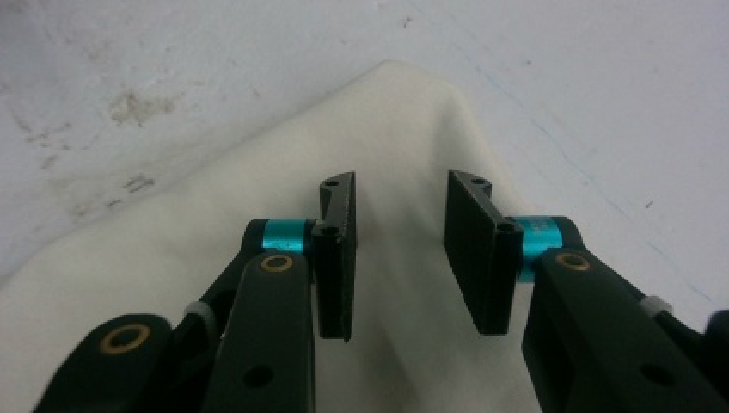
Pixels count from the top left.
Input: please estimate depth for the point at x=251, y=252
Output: 7.7cm
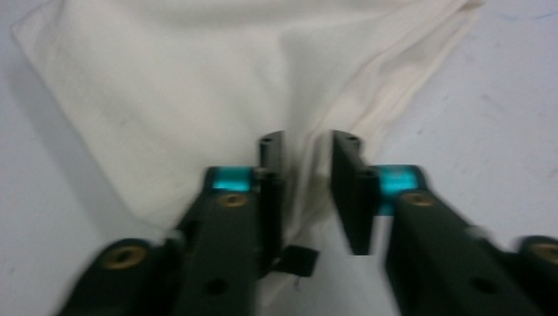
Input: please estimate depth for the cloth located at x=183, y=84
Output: 12.6cm
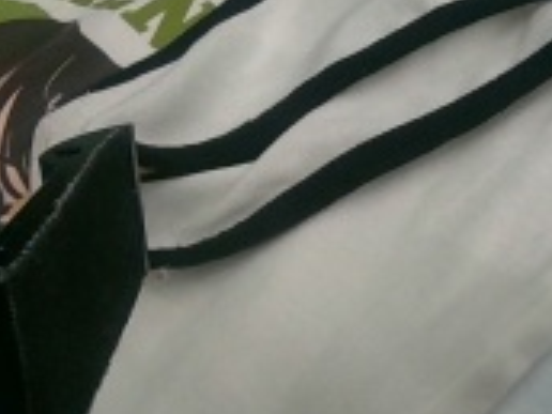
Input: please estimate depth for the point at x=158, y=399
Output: 13.0cm
